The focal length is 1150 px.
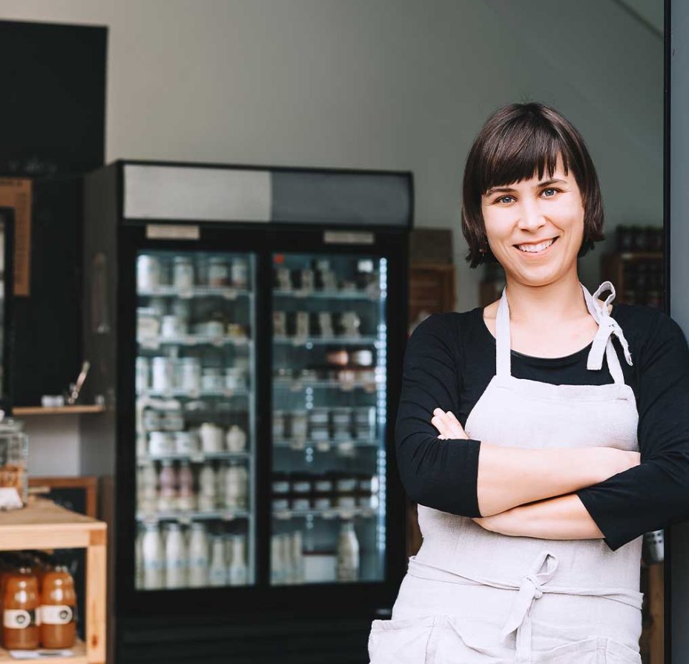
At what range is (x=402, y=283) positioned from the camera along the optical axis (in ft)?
18.2

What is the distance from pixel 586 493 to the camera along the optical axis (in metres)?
1.55

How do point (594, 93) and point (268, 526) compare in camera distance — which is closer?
point (268, 526)

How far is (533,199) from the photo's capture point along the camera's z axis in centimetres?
166

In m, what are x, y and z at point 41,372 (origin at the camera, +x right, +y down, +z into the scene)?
(-1.60, 0.21, 6.06)

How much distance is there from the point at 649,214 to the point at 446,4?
1.71m

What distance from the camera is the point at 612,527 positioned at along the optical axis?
5.05ft

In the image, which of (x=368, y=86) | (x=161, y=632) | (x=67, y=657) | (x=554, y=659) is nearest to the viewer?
(x=554, y=659)

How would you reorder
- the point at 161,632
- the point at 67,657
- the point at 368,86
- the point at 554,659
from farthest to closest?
1. the point at 368,86
2. the point at 161,632
3. the point at 67,657
4. the point at 554,659

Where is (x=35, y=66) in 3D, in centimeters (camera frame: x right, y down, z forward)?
(-163, -140, 605)

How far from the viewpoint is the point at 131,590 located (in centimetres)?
526

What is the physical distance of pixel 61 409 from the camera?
5.52 metres

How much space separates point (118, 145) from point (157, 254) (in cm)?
95

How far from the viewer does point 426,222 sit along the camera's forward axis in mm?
6532

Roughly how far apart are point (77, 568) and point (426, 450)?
4.47 metres

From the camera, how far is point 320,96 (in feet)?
20.9

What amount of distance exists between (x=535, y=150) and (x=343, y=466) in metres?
4.47

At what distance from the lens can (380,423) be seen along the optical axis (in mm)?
5618

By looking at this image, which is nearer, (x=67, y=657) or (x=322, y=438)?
(x=67, y=657)

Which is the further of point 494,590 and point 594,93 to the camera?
point 594,93

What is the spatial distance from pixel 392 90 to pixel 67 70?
5.88 ft

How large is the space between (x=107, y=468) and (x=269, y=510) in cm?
79

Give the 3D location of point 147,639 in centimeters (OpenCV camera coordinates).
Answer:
(-89, 139, 520)
